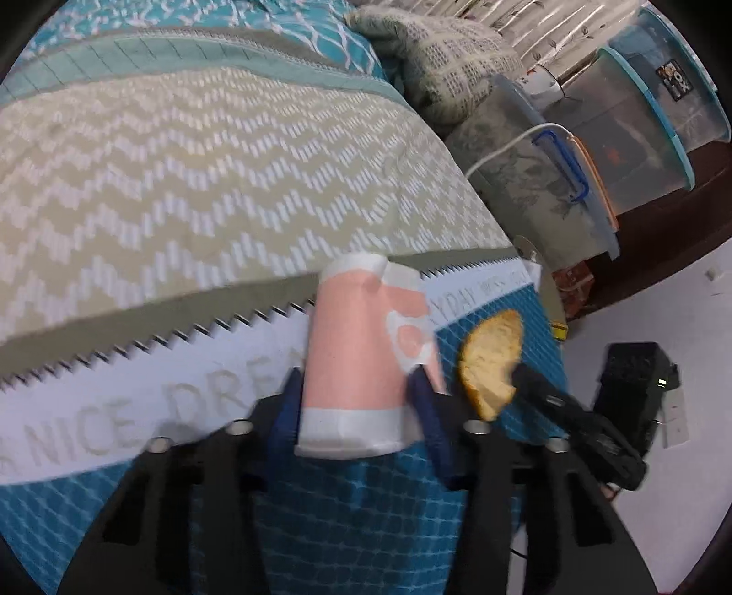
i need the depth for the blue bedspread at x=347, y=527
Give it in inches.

Roughly 4.2 inches.

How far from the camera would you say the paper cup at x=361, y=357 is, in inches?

Roughly 4.4 inches.

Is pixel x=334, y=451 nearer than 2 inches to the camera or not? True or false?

False.

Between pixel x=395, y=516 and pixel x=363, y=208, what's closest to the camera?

Pixel x=395, y=516.

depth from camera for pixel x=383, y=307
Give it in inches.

Roughly 5.1 inches.

